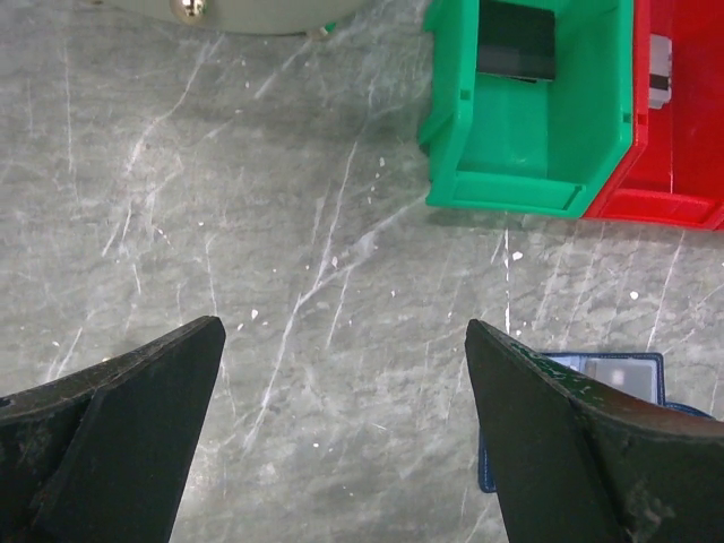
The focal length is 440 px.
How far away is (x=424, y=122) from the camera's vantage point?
1.014 feet

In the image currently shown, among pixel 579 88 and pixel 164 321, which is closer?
pixel 164 321

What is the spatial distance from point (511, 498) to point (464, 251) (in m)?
0.24

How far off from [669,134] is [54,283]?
0.49m

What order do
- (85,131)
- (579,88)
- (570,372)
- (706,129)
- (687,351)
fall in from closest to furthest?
(570,372) < (85,131) < (579,88) < (706,129) < (687,351)

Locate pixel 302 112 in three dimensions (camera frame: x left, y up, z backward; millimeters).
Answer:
(42, 118, -322)

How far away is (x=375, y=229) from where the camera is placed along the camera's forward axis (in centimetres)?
32.8

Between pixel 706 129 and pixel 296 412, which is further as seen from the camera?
pixel 706 129

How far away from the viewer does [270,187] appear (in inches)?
12.39

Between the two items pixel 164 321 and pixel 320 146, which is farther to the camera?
pixel 320 146

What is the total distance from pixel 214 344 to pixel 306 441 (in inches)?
7.44

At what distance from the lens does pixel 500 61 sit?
337 millimetres

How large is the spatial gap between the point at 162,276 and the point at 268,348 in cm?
8.7

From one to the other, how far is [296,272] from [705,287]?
1.157ft

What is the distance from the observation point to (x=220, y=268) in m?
0.30

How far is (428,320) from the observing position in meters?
0.33

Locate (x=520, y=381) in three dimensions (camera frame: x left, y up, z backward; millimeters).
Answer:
(-39, -26, -107)

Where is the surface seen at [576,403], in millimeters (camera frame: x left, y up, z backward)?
(-40, -24, -82)

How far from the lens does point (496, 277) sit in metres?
0.34

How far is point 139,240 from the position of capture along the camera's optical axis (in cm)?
29.6

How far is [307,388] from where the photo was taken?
0.31 metres

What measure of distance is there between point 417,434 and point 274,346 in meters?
0.12

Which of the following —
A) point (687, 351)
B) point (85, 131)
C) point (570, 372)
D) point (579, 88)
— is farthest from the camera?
point (687, 351)
